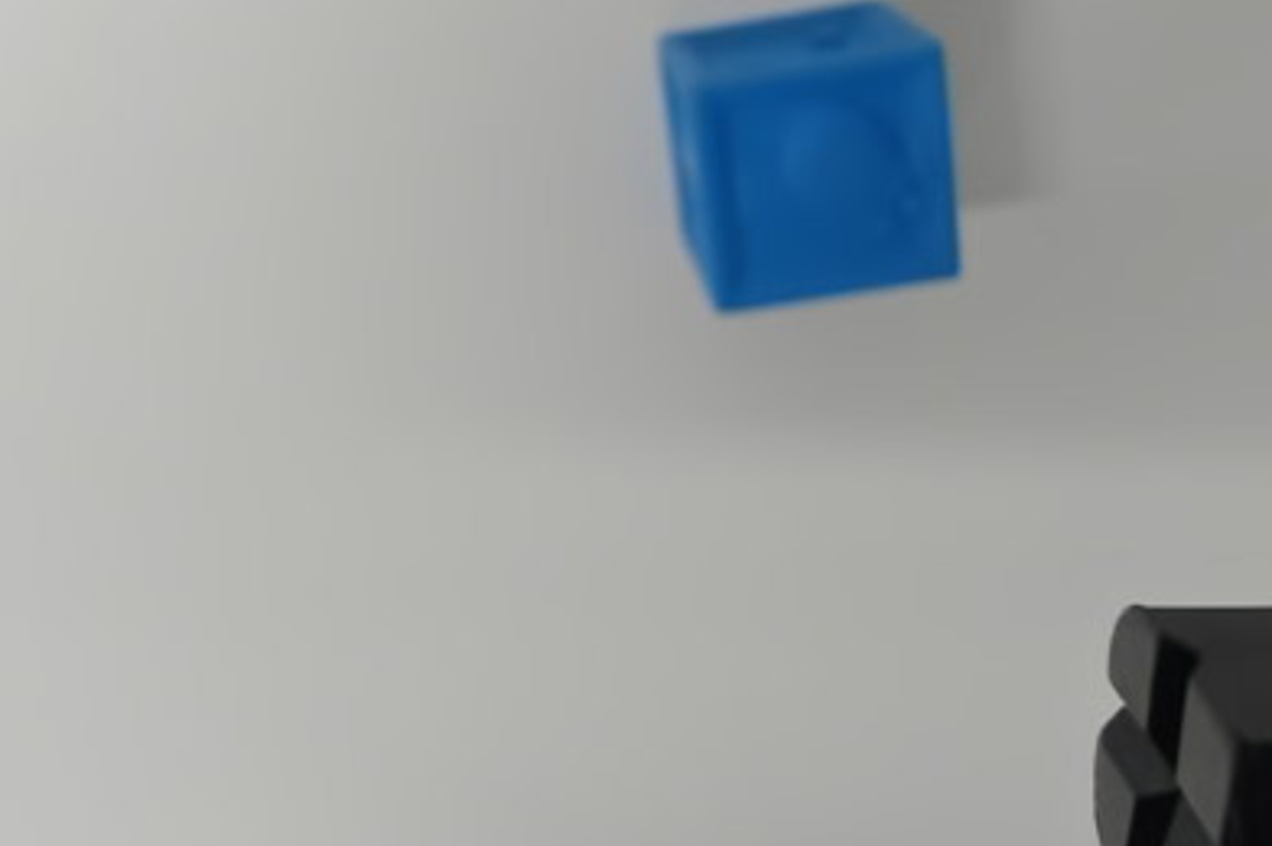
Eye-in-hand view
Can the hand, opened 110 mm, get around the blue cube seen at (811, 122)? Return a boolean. true
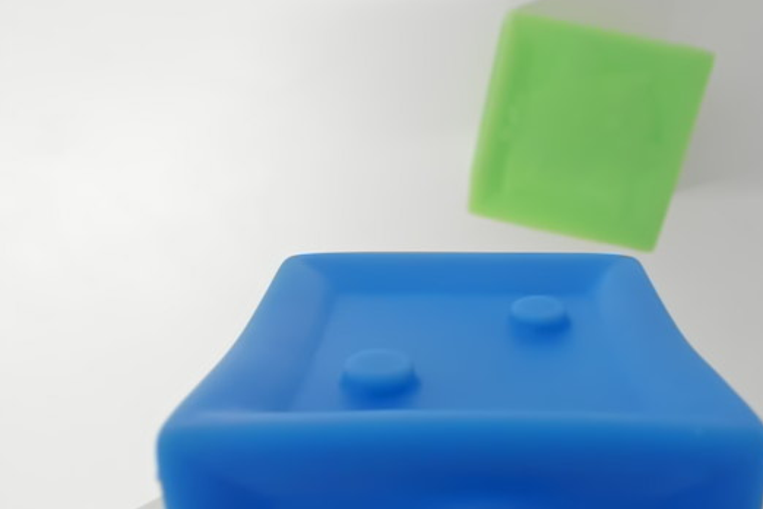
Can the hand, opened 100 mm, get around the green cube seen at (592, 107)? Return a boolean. true
